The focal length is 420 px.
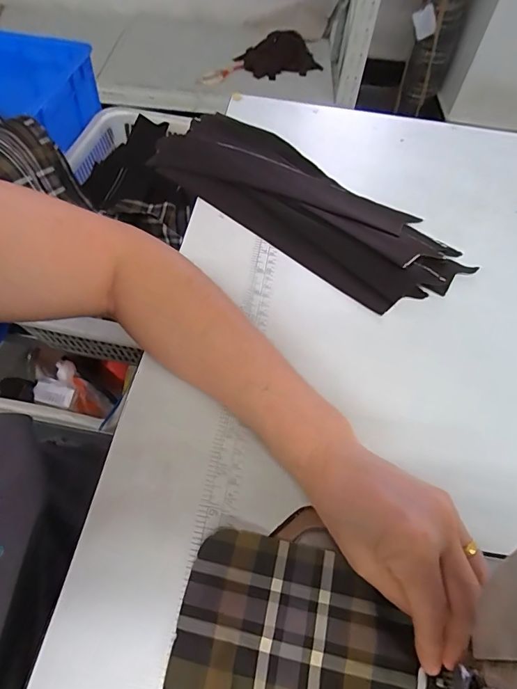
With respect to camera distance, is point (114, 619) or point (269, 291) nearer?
point (114, 619)

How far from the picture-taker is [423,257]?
1.263ft

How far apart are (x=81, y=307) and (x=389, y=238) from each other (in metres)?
0.275

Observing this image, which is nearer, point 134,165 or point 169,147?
point 169,147

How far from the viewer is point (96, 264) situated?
0.279 metres

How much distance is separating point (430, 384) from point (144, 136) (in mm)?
647

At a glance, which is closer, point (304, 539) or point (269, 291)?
point (304, 539)

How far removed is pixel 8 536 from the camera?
21.2 cm

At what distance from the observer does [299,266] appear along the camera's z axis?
38.2cm

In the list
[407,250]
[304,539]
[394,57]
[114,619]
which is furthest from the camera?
[394,57]

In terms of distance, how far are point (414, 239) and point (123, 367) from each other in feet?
2.447

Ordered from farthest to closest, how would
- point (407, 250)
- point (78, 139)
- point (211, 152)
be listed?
point (78, 139) → point (211, 152) → point (407, 250)

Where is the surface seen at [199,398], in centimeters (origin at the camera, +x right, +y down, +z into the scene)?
(-4.2, 3.9, 30.4)

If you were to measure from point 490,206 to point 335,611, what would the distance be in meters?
0.415

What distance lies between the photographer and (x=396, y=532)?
0.203 m

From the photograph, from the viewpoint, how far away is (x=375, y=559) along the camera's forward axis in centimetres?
21.8

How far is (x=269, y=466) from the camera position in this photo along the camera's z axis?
0.282 m

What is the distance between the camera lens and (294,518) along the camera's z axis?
0.264m

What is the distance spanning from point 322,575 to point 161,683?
9.8 cm

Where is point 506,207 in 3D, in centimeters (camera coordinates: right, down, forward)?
(26.3, -14.6, 44.7)

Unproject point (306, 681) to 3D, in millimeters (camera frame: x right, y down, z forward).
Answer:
(25, 173, 217)

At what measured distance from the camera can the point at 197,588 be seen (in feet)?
0.782

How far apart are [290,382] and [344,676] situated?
15.9 cm
